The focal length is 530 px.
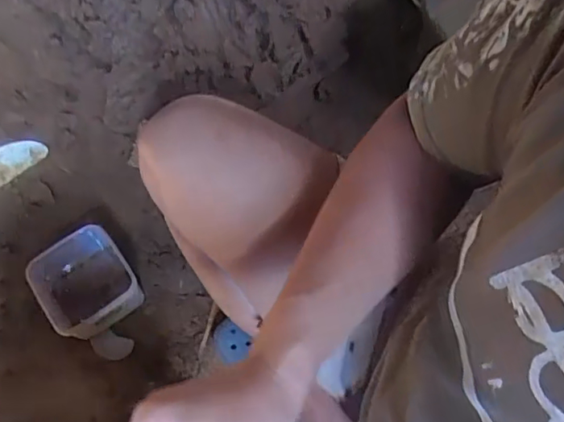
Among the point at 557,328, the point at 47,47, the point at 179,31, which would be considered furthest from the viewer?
the point at 47,47

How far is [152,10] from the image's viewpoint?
2.891ft

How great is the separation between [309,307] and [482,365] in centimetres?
10.9

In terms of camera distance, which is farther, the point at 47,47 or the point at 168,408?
the point at 47,47

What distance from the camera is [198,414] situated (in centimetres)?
29.5

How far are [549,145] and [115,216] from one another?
2.428 ft

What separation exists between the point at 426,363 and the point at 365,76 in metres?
0.69

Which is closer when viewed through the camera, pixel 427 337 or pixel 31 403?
pixel 427 337

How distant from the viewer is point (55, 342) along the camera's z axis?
0.78 m

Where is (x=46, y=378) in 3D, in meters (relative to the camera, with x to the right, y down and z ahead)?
(-0.355, 0.253, 0.766)

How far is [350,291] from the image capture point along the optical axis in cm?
37.2

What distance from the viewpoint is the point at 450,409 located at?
0.33m

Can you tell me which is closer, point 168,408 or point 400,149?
point 168,408

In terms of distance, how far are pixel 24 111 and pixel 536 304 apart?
0.92m

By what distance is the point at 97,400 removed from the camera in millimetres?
776

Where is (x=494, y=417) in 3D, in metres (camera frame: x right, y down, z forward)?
(0.110, 0.108, 0.280)

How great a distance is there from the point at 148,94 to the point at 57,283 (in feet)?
1.14

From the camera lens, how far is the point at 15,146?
2.943 ft

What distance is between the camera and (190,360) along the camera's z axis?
2.593 ft

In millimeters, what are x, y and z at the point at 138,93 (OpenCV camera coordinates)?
(-243, -199, 892)

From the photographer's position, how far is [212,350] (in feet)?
2.58

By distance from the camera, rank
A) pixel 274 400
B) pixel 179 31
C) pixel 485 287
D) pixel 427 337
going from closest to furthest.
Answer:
pixel 485 287 → pixel 274 400 → pixel 427 337 → pixel 179 31

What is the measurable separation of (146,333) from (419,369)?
0.53 m
